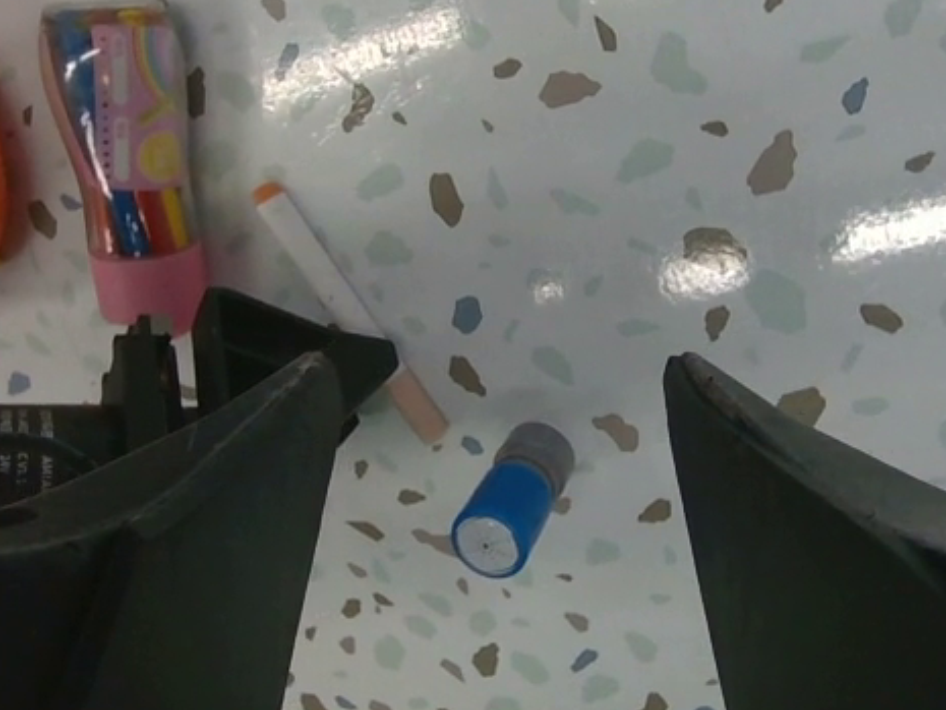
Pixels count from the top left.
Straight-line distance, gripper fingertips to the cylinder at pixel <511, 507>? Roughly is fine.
133mm
